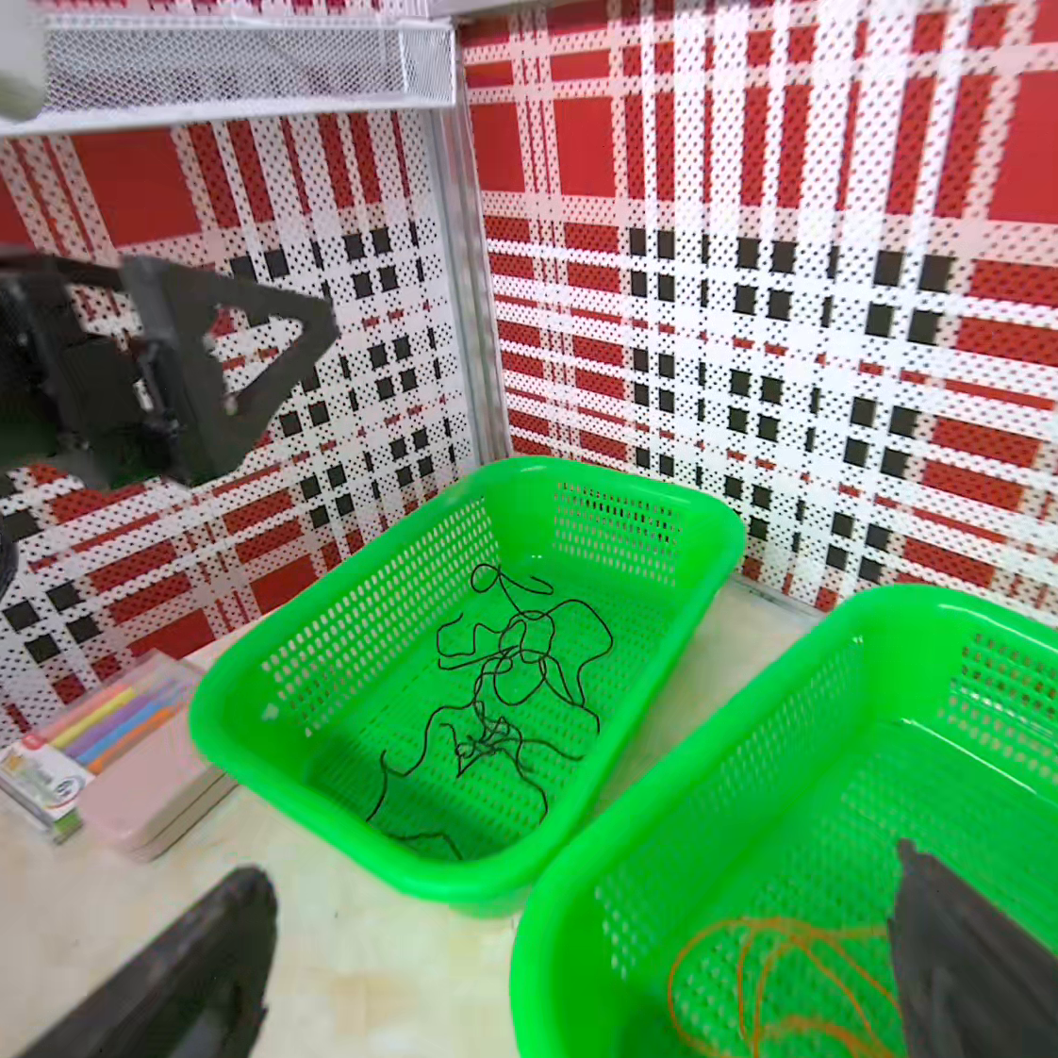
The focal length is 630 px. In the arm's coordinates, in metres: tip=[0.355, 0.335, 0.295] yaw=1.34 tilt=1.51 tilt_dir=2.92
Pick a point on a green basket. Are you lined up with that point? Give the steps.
Green basket: at (497, 713)
Where the gripper would land if lowered vertically: below the picture
Error right in the picture ≈ -0.090 m
Error up in the picture ≈ 0.309 m
Picture right, in the arm's axes = (cos(yaw), sin(yaw)) = (cos(1.34), sin(1.34)) = (0.229, 0.973)
Picture up, in the arm's axes = (-sin(yaw), cos(yaw)) = (-0.973, 0.229)
Move = error right × picture right + error up × picture up = -0.090 × (0.229, 0.973) + 0.309 × (-0.973, 0.229) = (-0.321, -0.017) m
New position = tip + move = (0.355, 0.335) + (-0.321, -0.017) = (0.034, 0.318) m
Distance to move = √((-0.321)² + (-0.017)²) = 0.321 m
Lined up (within 0.02 m)? 0.321 ≥ 0.02, so no
